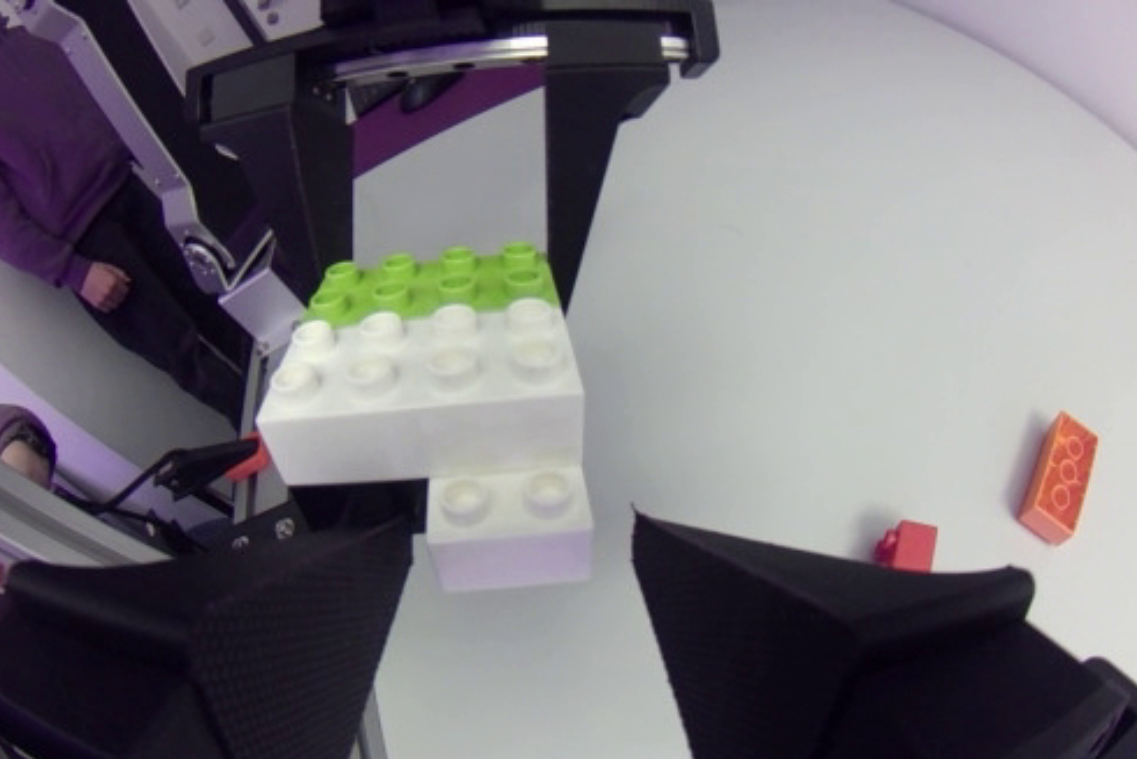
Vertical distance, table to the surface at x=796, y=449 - 0.000m
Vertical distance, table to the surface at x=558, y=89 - 0.205m
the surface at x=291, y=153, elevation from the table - 0.218m
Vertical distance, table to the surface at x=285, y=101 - 0.230m
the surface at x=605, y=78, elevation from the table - 0.204m
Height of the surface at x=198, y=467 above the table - 0.064m
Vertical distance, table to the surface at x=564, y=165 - 0.188m
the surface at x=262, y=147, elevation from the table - 0.223m
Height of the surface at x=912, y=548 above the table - 0.031m
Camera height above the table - 0.255m
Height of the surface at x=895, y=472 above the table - 0.000m
